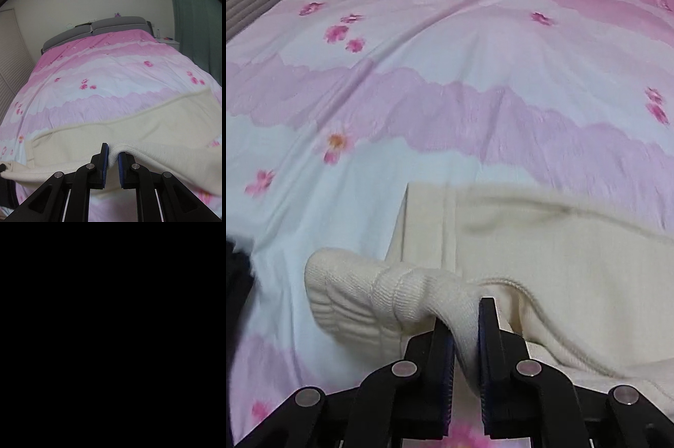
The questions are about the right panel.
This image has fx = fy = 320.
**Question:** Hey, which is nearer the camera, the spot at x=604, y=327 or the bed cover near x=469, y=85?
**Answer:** The spot at x=604, y=327, it seems.

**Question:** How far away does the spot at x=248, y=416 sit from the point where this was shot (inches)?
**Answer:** I'd estimate 8.9 inches.

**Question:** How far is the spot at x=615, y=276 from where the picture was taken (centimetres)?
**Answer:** Somewhere near 26.6 centimetres.

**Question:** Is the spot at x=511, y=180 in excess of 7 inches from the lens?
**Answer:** Yes.

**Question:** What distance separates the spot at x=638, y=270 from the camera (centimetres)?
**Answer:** 27.0 centimetres.

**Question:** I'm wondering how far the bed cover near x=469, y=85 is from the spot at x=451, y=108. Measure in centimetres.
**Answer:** 4.9 centimetres or so.

